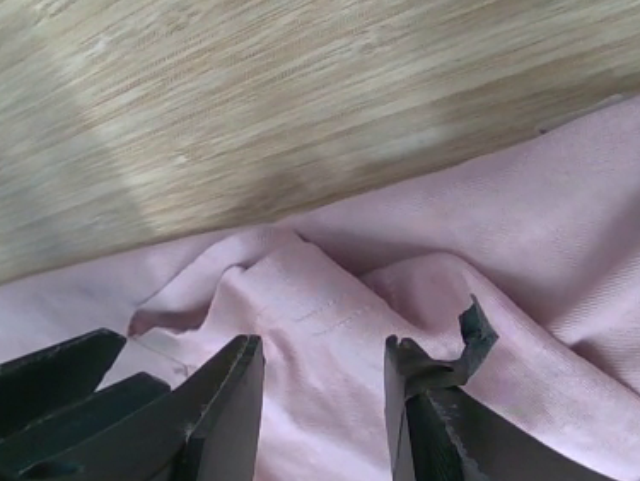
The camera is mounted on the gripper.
Q1. Where along the depth axis is the spot at [96, 7], counting from the camera?
A1. Roughly 20.1 cm.

Q2. Where along the depth axis is the spot at [523, 63], counting from the camera?
A2. Roughly 15.6 cm.

Q3. Where along the depth axis is the spot at [289, 360], counting from the camera?
A3. Roughly 22.5 cm.

Q4. Where along the depth axis is the spot at [357, 40], counting from the camera?
A4. Roughly 17.1 cm.

Q5. Where along the depth axis is the spot at [429, 457], counting from the camera?
A5. Roughly 8.7 cm.

Q6. Where along the depth axis is the spot at [381, 249], counting from the camera?
A6. Roughly 18.7 cm.

Q7. Depth estimate for the spot at [495, 243], please.
A7. Roughly 17.1 cm.

